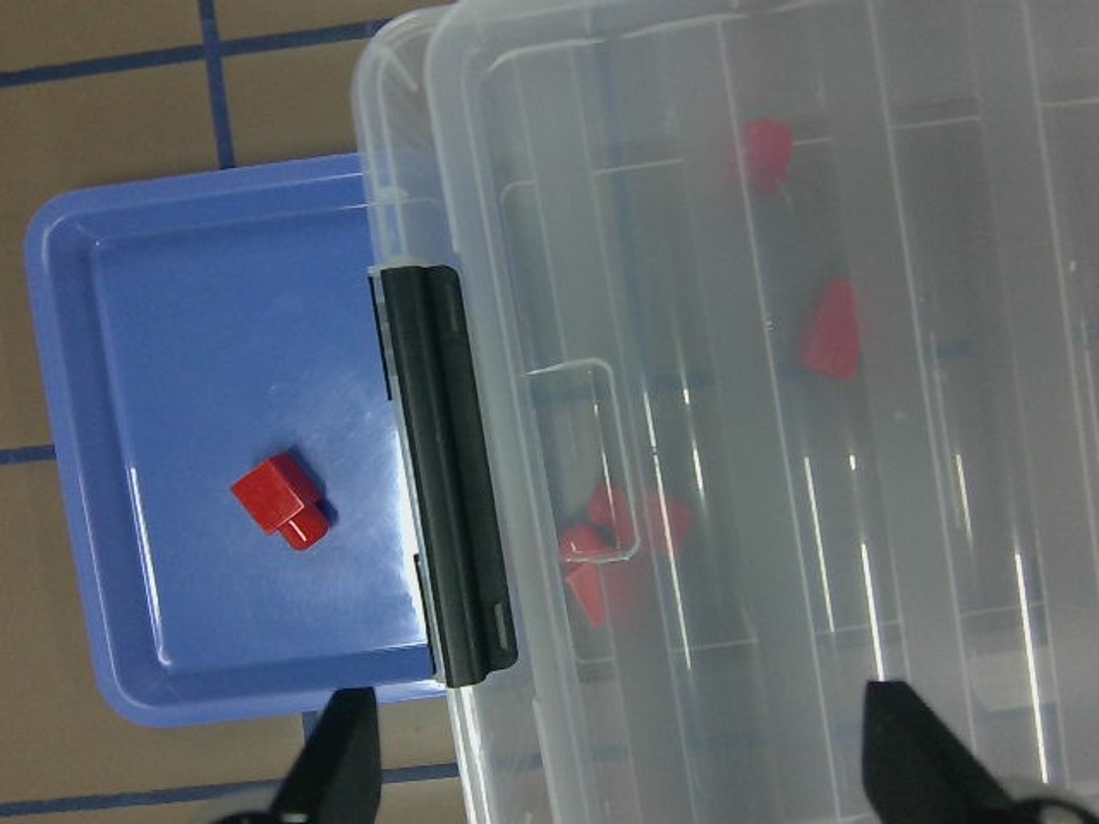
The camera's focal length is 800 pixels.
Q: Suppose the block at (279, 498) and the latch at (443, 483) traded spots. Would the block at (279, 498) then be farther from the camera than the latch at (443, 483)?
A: No.
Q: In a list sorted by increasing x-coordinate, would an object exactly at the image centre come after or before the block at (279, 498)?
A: After.
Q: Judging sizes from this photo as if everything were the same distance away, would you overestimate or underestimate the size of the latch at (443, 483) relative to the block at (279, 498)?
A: Overestimate.
